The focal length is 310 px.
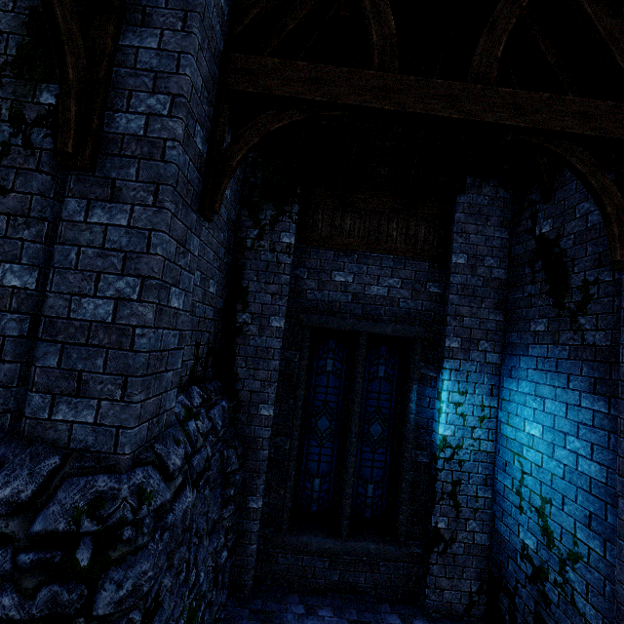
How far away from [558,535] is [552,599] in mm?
802

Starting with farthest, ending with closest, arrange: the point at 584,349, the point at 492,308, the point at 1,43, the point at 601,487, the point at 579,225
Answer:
the point at 492,308, the point at 579,225, the point at 584,349, the point at 601,487, the point at 1,43

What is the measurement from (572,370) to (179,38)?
5617 millimetres

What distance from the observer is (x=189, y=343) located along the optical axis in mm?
4027

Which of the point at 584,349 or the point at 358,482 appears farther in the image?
the point at 358,482

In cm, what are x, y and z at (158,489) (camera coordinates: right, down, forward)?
(-120, 140, 245)

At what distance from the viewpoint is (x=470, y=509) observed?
518cm

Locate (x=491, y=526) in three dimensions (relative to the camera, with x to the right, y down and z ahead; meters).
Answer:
(3.06, 3.66, 5.31)

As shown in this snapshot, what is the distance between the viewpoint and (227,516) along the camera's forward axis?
470 centimetres

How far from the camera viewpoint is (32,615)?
1.87 m

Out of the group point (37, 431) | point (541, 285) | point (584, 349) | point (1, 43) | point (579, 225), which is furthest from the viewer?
point (541, 285)

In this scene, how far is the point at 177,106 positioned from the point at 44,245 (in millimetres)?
1512

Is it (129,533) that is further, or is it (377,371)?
(377,371)

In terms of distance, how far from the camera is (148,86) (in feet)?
8.21

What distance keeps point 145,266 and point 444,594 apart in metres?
6.57

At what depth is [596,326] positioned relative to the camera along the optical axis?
3834mm

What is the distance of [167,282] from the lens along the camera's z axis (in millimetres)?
2562

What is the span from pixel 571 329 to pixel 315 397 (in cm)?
407

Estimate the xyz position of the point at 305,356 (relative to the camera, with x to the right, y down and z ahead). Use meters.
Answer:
(-0.11, 0.78, 5.49)

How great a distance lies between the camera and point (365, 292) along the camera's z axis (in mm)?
5734

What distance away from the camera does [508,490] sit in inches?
197

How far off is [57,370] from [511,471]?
6.13m

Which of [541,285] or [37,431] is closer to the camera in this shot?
[37,431]
